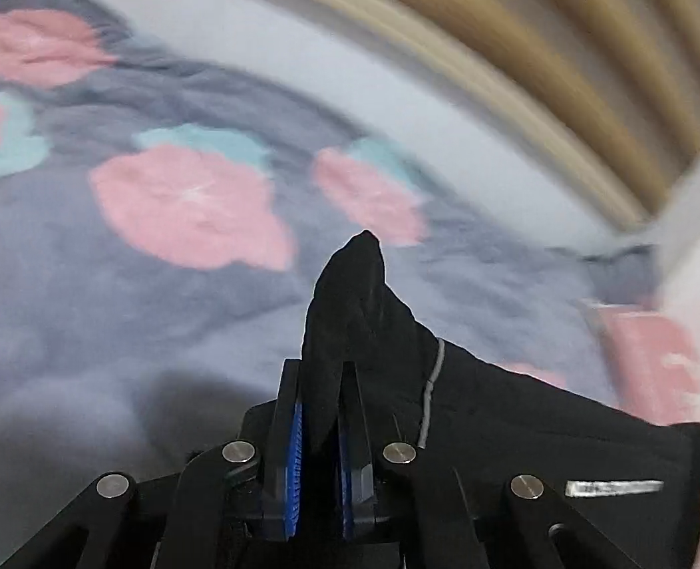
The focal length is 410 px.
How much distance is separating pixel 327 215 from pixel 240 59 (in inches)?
14.48

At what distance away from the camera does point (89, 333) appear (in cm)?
24.3

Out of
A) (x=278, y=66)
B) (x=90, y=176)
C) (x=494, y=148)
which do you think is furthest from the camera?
(x=494, y=148)

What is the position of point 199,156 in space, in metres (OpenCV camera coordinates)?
(-0.178, -0.152, 0.450)

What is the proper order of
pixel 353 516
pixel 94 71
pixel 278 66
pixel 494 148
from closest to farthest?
1. pixel 353 516
2. pixel 94 71
3. pixel 278 66
4. pixel 494 148

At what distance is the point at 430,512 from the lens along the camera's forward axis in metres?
0.06

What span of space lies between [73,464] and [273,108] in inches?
23.15

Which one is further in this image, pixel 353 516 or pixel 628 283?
pixel 628 283

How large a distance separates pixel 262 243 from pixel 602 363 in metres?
0.74

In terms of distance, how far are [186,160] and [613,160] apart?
3.023ft

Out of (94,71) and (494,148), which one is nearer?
(94,71)

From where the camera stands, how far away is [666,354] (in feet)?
2.35

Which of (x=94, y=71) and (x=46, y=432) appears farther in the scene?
(x=94, y=71)

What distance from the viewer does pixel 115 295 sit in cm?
27.4

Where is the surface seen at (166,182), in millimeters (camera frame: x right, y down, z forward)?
(-187, -104, 383)

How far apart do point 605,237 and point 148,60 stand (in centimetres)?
116.6

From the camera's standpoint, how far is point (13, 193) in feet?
0.85

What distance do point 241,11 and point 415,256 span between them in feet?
1.67

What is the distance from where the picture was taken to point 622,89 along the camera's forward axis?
2.281 feet

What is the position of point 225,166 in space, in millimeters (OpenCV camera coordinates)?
(-149, -140, 463)

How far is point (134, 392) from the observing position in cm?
23.9

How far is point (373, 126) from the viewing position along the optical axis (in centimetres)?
75.5

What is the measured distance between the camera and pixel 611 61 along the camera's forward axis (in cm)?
65.2
